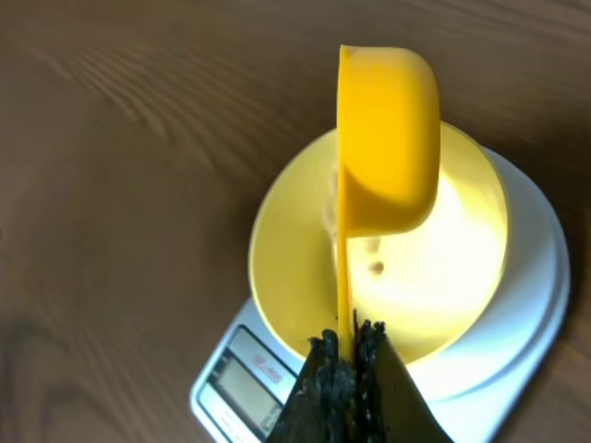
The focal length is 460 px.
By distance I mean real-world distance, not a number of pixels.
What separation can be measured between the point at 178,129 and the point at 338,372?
1.243ft

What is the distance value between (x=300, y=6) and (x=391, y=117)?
35.2 centimetres

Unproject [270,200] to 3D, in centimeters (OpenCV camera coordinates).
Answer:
(-1.2, -1.0, 23.1)

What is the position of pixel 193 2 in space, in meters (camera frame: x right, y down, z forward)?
(-0.110, -0.240, 0.509)

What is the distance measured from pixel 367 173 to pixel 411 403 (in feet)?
0.19

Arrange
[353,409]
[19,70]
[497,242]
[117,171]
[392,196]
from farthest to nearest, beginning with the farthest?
[19,70] > [117,171] > [497,242] > [392,196] > [353,409]

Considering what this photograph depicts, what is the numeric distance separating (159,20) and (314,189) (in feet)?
1.28

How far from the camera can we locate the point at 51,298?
417mm

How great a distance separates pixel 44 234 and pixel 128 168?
4.19 inches

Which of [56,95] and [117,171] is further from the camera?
[56,95]

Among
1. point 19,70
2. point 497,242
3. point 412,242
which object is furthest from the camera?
point 19,70

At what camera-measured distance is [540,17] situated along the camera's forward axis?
0.953 ft

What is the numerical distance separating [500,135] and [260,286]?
0.17 meters

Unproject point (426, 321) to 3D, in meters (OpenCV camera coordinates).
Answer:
(0.057, 0.043, 0.197)

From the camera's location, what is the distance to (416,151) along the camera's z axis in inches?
4.34

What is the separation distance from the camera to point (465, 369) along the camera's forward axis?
0.651 feet

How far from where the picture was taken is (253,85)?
40.3cm

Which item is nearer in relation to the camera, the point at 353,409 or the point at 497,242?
the point at 353,409

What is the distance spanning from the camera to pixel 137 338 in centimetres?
35.2

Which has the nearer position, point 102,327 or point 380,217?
point 380,217

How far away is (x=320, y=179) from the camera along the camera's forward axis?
237 mm

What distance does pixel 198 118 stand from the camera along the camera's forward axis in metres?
0.42

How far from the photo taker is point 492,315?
0.650 ft
